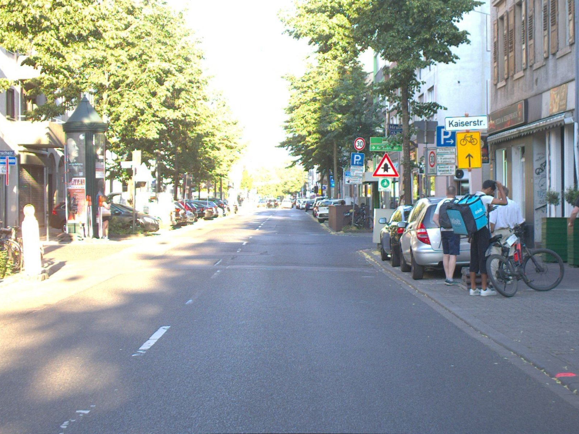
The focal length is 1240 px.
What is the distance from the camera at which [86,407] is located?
9.05 meters

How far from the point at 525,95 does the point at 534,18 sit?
2247mm

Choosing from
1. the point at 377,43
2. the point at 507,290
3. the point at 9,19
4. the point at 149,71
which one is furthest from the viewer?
the point at 149,71

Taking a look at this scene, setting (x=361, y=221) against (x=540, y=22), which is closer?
(x=540, y=22)

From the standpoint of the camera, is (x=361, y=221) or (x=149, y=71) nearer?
(x=149, y=71)

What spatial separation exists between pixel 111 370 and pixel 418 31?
23.2 metres

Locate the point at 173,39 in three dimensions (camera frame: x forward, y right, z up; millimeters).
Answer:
(50117, -4704, 7128)

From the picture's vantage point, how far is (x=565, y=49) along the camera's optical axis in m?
31.4

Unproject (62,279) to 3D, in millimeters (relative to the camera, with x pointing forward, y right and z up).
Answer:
(24620, -4501, -1230)

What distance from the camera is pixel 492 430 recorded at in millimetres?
8203

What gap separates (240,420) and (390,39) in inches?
991

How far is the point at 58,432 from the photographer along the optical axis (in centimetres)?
804

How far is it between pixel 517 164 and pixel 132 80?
1809 cm

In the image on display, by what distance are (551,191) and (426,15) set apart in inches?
234

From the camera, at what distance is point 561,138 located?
3194 centimetres

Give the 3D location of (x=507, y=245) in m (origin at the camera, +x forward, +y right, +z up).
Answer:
(19.29, 3.39, -0.44)

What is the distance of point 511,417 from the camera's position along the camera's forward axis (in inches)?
346

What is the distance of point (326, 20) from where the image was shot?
31.8 metres

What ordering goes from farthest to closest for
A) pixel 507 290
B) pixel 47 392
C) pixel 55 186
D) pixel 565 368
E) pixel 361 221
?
pixel 55 186 → pixel 361 221 → pixel 507 290 → pixel 565 368 → pixel 47 392

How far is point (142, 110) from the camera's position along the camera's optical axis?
48.4 m

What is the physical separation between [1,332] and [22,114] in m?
43.6

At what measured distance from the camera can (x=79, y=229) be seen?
43.9 m

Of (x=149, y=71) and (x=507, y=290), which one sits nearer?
(x=507, y=290)
